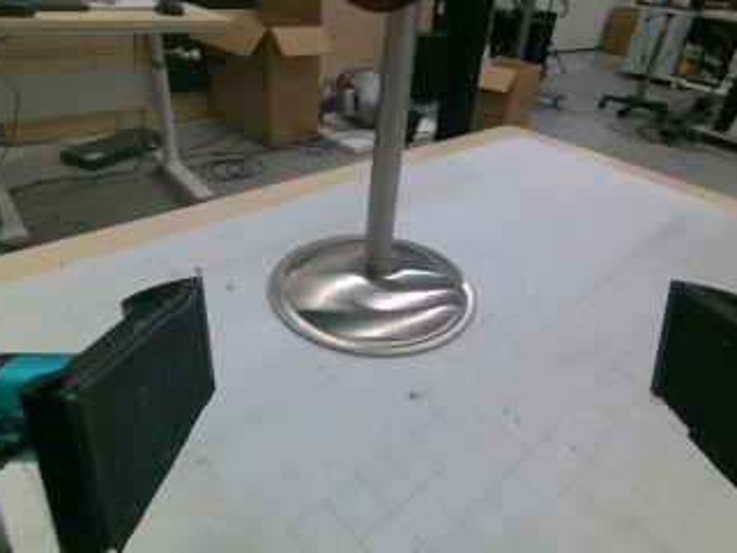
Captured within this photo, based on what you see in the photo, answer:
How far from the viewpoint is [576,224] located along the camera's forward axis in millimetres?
488

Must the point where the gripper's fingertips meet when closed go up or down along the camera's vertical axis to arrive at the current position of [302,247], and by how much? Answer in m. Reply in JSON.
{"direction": "up", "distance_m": 0.030}

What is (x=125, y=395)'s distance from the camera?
66 millimetres

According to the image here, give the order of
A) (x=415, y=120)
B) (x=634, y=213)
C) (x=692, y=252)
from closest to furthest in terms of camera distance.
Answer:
(x=692, y=252) → (x=634, y=213) → (x=415, y=120)

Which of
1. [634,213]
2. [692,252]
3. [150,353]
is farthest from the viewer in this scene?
[634,213]

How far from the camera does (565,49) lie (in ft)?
15.74

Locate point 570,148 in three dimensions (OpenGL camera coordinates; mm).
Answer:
(307, 194, -749)

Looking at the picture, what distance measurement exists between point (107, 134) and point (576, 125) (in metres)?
2.77

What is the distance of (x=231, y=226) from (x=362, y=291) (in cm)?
14.7

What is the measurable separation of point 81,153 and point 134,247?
78.17 inches

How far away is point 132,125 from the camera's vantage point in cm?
235.9

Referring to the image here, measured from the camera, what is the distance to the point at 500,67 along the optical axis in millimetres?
2717

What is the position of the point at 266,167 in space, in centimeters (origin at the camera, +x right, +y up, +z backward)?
(-44.2, 47.4, -218.0)

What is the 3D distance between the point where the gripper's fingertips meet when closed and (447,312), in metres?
0.24

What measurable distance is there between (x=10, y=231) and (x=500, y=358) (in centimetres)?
158.9

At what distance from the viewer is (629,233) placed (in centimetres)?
48.1

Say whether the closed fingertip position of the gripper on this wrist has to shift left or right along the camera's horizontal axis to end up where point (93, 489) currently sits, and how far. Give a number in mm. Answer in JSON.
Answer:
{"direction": "left", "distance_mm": 45}

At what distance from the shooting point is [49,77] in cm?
161.8

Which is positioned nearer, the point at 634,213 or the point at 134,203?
the point at 634,213

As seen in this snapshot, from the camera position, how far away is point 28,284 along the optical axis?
34.2cm

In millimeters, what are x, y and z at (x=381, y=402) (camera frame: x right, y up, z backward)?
(7, -70, -278)

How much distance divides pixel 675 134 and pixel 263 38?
270.0 centimetres

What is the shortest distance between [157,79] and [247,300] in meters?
1.72

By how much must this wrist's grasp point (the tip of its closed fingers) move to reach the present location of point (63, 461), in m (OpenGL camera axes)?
(-0.048, -0.014, 0.056)

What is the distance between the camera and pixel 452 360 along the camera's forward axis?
1.019 feet

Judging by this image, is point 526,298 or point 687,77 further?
point 687,77

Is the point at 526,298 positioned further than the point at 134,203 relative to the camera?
No
